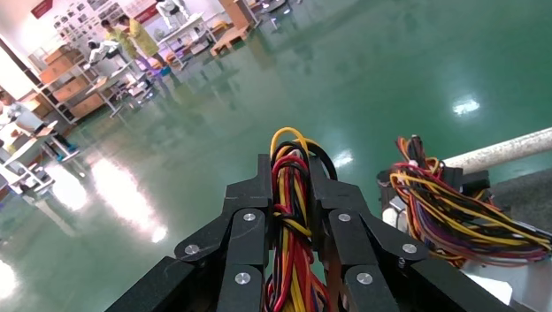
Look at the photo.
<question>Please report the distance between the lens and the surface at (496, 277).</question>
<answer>31.8 centimeters</answer>
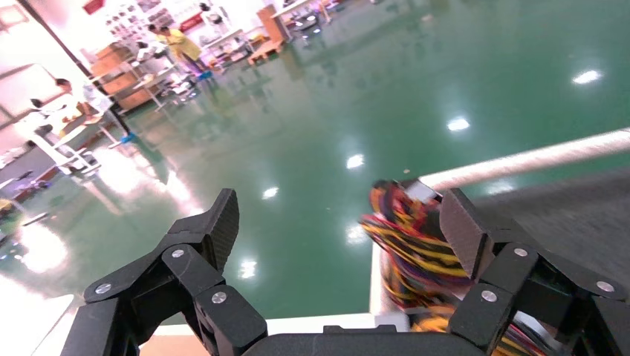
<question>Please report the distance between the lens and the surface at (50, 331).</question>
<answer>118.9 centimeters</answer>
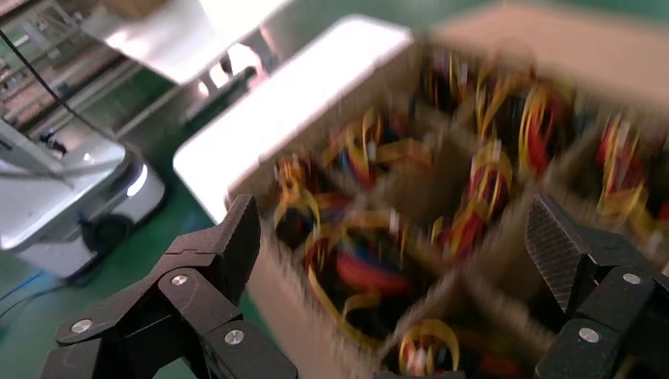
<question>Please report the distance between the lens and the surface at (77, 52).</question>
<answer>211.8 centimeters</answer>
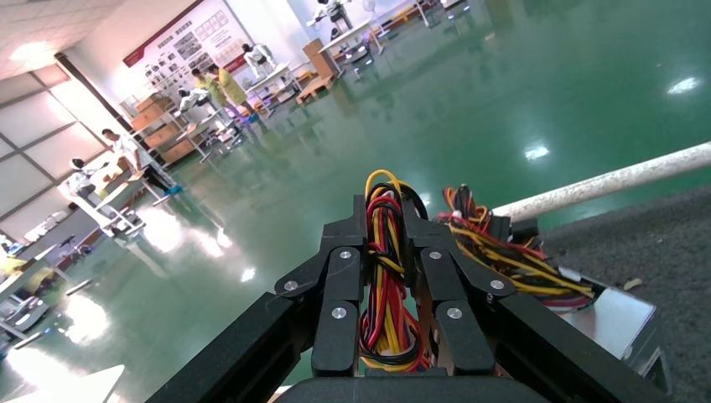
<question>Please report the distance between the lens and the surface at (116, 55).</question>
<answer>751.4 centimeters</answer>
